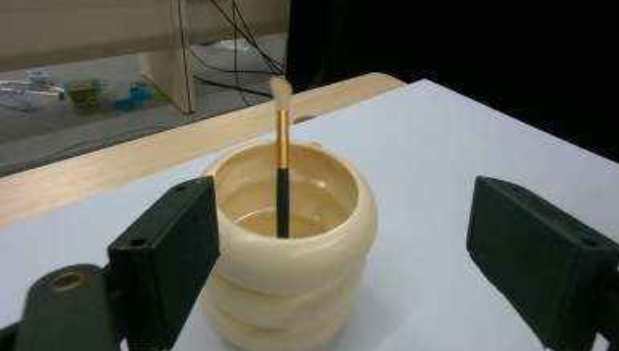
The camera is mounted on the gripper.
Operator: Does the spot at x=582, y=165 appear deeper in the image than the holder? (Y/N)
(Use "N/A" if it's out of view.)
Robot: Y.
Operator: Looking at this photo, what's the depth of the spot at x=293, y=292?
Robot: Approx. 16.9 cm.
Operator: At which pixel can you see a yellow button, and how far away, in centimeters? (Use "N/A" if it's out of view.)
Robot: N/A
